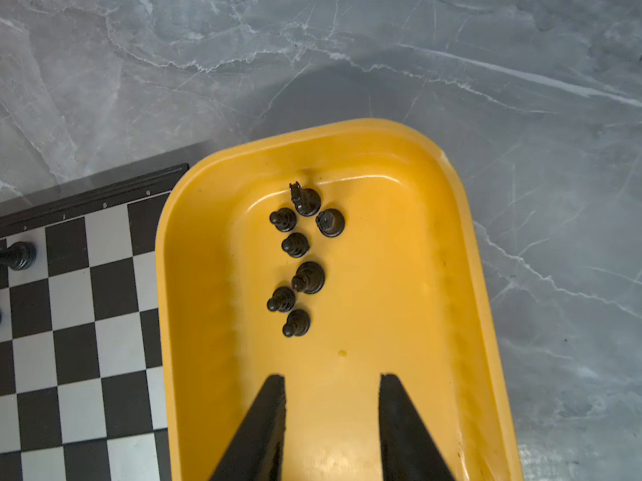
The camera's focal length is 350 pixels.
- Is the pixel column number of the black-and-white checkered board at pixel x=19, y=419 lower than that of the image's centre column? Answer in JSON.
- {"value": "yes"}
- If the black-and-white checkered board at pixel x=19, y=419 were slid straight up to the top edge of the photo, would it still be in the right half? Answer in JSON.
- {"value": "no"}
